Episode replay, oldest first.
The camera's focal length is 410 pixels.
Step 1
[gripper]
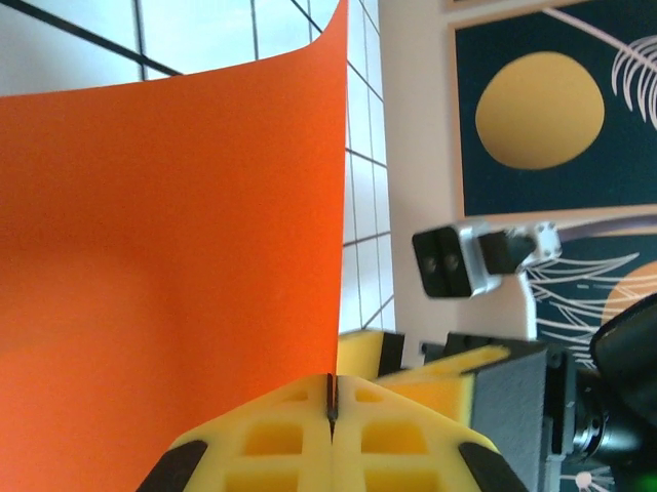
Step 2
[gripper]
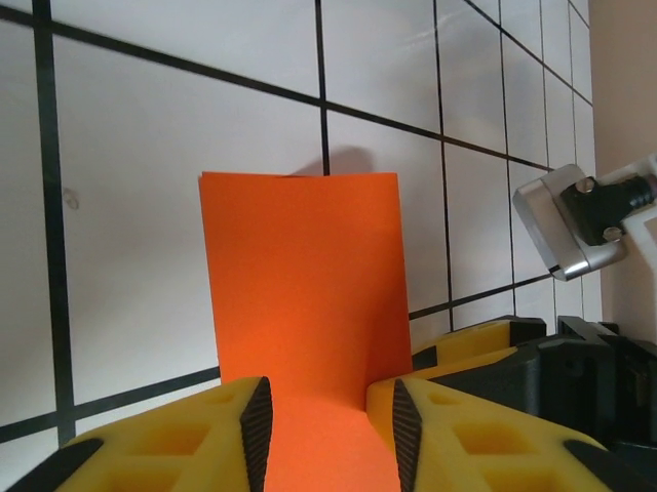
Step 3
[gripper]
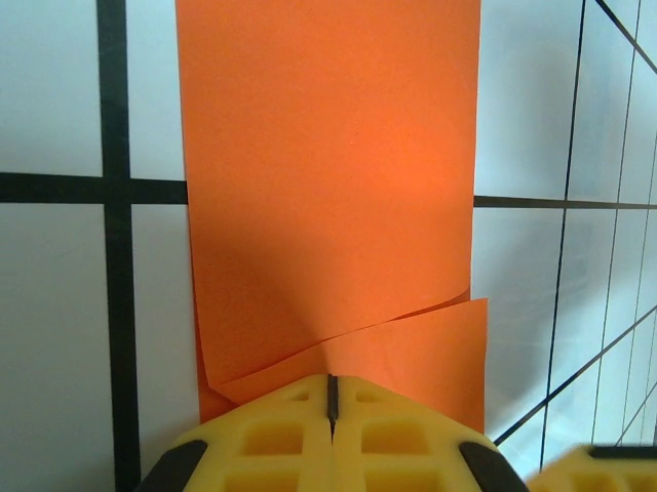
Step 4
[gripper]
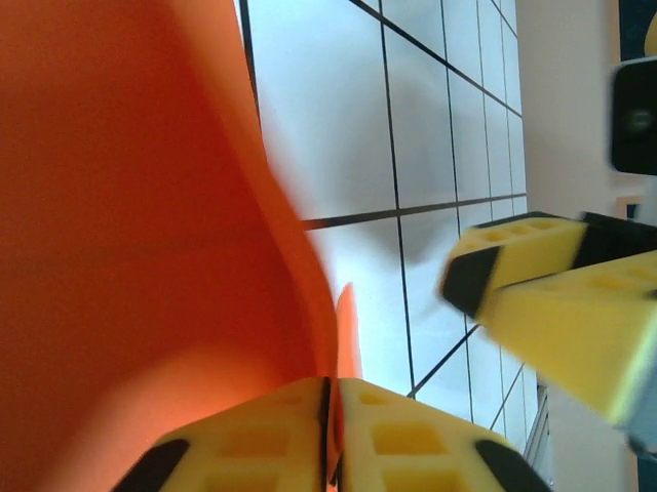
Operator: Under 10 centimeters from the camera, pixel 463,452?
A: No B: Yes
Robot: B
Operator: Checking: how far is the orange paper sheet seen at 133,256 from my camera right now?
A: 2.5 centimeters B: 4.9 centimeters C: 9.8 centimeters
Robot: C
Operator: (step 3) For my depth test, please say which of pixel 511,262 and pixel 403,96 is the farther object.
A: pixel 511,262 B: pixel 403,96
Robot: A
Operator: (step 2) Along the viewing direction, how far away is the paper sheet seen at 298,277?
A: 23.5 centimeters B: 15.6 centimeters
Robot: B
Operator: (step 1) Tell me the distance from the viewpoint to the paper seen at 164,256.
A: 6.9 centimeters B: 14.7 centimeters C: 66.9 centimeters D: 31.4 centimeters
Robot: B
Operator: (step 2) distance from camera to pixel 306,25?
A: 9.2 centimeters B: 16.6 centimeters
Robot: B
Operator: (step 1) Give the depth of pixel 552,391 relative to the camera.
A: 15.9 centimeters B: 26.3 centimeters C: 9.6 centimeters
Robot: A
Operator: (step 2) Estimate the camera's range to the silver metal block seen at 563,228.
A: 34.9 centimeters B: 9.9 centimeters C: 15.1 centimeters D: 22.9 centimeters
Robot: C
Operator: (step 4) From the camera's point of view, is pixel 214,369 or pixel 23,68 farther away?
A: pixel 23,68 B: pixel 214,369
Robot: B
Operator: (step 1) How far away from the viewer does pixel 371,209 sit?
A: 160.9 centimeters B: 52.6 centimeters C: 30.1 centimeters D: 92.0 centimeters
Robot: B
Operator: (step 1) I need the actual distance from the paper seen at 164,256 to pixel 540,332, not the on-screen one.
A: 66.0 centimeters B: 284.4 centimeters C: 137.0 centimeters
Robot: A
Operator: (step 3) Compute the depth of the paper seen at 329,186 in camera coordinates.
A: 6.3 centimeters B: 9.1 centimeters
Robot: B
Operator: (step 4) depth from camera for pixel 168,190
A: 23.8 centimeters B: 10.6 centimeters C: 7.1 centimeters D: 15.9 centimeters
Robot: B
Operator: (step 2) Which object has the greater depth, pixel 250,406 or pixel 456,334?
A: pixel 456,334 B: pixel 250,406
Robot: A
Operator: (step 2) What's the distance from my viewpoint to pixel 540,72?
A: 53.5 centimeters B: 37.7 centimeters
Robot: B
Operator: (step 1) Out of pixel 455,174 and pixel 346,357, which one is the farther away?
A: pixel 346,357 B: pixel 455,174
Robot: B
